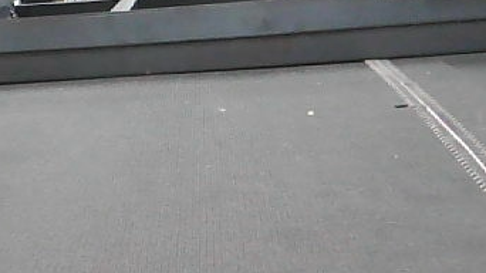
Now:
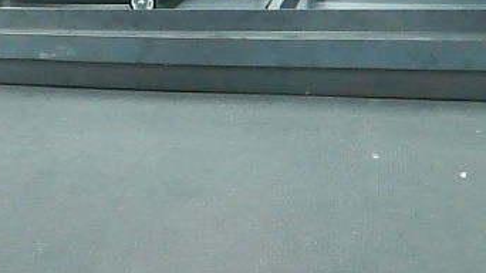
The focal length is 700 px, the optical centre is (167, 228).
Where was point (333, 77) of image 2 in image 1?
[172, 52]
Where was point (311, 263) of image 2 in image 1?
[164, 195]
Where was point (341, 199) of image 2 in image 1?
[191, 144]
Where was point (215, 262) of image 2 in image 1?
[56, 207]
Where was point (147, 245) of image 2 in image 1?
out of view
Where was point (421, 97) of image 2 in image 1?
[261, 65]
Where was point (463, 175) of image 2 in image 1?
[311, 113]
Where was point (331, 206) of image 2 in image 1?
[181, 150]
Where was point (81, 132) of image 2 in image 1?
out of view
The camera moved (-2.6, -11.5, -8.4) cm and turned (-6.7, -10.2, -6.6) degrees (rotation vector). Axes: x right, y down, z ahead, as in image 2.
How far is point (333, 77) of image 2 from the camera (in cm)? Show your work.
In image 1: (172, 52)
Lens distortion: small
Without the rotation = (172, 52) rotated by (6.7, 10.2, 6.6) degrees = (327, -33)
Parallax in y = -33 - 77 = -110 px
Pixels from centre = -33 - 228 = -261 px
Depth = (focal length * move down - pixels from centre * move ahead) / parallax = (700 * (-11.5) - (-261) * (-8.4)) / (-110) = (-8050 - 2192.4) / (-110) = -10242.4 / (-110) = 93.1 cm
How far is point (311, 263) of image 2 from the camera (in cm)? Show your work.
In image 1: (164, 195)
Lens distortion: small
Without the rotation = (164, 195) rotated by (6.7, 10.2, 6.6) degrees = (299, 118)
Parallax in y = 118 - 263 = -145 px
Pixels from centre = 118 - 228 = -110 px
Depth = (focal length * move down - pixels from centre * move ahead) / parallax = (700 * (-11.5) - (-110) * (-8.4)) / (-145) = (-8050 - 924) / (-145) = -8974 / (-145) = 61.9 cm
